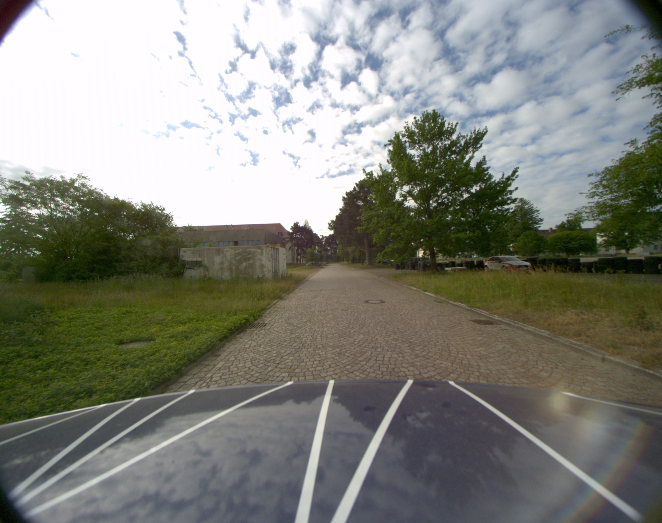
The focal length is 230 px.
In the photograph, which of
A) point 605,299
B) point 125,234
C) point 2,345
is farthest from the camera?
point 125,234

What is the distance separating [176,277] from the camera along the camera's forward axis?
15.0 meters

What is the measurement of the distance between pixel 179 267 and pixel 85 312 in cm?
826

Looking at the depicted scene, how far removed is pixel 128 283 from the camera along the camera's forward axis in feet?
40.6

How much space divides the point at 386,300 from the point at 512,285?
14.4 feet

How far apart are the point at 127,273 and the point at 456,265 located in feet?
87.1

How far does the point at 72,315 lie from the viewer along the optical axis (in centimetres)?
662

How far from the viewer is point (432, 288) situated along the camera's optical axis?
11.2 metres

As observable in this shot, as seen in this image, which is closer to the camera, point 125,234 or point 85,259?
point 85,259

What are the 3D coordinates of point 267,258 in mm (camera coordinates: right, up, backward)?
(-4167, 395, -15007)

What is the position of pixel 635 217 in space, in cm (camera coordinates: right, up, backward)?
(988, 153, -758)

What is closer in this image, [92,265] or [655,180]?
[655,180]

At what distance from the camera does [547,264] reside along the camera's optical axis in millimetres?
18114

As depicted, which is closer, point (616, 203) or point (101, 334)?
point (101, 334)

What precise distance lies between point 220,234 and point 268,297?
56.7 metres

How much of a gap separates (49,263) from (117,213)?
6.54 metres

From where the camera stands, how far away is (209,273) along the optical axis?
596 inches

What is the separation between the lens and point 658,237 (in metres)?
7.63

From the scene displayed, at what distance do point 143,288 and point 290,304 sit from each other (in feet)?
26.1

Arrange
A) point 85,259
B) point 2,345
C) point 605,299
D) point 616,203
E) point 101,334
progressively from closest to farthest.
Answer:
point 2,345
point 101,334
point 605,299
point 616,203
point 85,259

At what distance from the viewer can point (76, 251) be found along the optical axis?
49.0 ft

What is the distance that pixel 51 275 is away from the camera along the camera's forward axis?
15016 millimetres

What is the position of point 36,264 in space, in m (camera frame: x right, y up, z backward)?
(-18.73, -0.02, -14.75)
